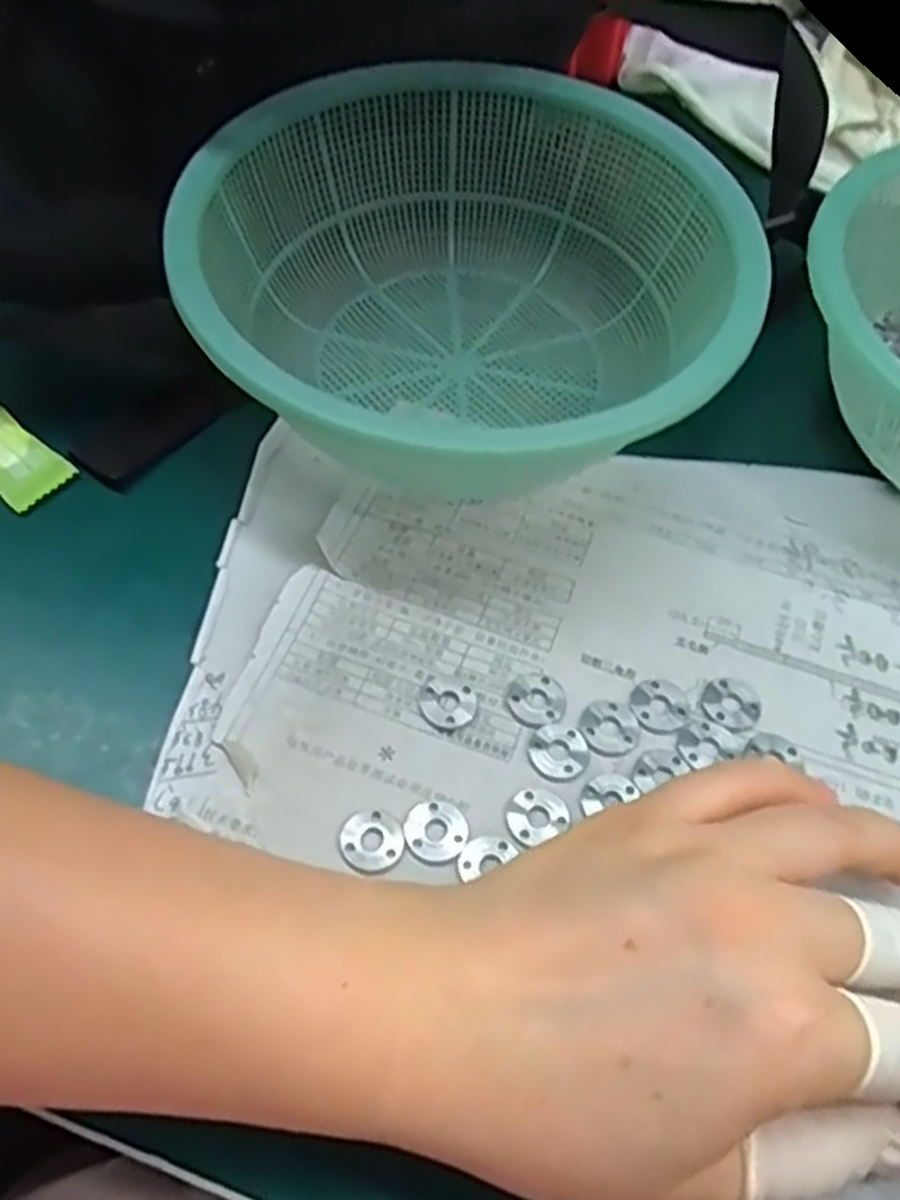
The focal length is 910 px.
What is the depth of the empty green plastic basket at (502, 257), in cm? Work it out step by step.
Edge pixels: (166, 280), (772, 280)
Actual size ≈ 20.8 cm
Apparent size = 772 - 166 = 606 px
Depth = focal length · actual size / apparent size = 910 · 20.8 / 606 = 31.2 cm
